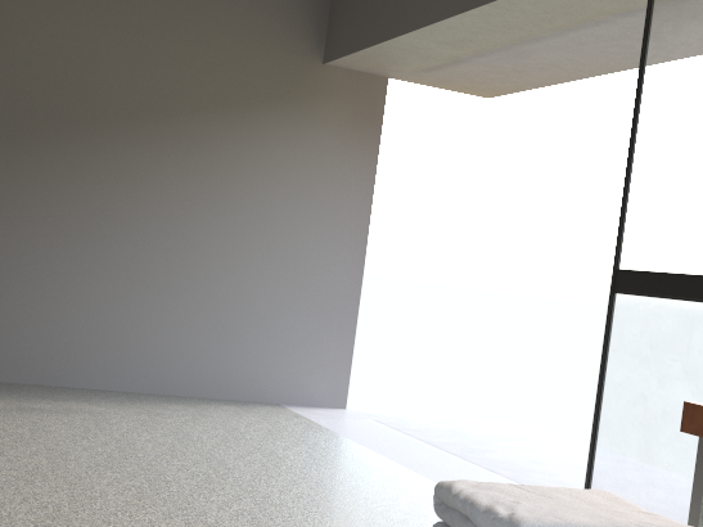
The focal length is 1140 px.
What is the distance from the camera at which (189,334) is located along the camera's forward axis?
24.6ft

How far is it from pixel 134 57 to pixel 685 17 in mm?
5292

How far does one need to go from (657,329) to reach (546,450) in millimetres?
1075

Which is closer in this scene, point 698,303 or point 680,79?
point 698,303

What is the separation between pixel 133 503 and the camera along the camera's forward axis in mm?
4180

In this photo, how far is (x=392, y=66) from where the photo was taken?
24.4 feet

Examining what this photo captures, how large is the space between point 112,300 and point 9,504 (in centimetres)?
343

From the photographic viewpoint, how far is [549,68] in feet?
22.5

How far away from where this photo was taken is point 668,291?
13.2ft

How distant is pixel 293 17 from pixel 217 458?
3.46 metres

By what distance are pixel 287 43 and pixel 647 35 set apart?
3.70 meters

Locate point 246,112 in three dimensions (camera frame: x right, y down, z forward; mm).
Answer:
(-693, -995, 7564)

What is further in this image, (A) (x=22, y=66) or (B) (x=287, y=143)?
(B) (x=287, y=143)

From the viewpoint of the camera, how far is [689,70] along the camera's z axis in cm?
680

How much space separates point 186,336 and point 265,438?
5.18 feet

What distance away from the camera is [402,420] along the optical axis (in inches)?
300

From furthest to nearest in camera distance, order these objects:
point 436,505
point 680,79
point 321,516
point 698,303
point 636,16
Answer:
point 680,79 > point 698,303 > point 636,16 > point 321,516 > point 436,505

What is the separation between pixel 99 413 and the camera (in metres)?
6.29

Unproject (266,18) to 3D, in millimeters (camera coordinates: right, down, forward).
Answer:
(-558, -1617, 7591)

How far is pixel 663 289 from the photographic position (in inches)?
160

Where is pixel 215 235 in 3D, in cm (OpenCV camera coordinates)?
(-89, -18, 752)

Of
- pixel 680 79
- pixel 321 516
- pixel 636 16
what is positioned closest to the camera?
pixel 321 516

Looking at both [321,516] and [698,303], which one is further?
[698,303]
